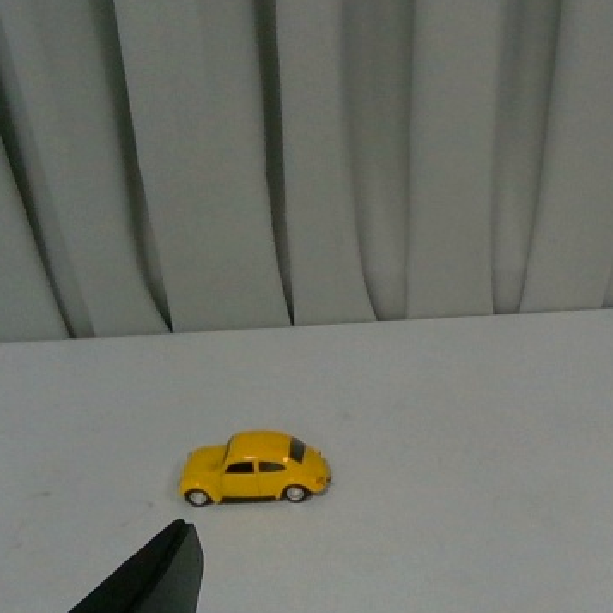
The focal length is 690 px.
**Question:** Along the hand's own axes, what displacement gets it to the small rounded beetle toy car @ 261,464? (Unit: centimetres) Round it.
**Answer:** left by 10 cm / down by 22 cm / forward by 30 cm

